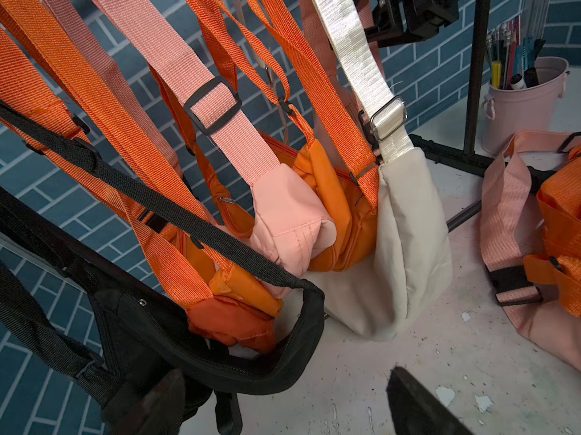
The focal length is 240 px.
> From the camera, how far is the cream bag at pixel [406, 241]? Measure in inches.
9.9
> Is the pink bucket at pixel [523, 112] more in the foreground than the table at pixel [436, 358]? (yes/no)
no
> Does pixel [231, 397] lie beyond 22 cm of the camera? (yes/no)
yes
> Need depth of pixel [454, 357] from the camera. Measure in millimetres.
297
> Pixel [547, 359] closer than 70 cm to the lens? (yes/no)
yes
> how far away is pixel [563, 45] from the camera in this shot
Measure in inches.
23.3
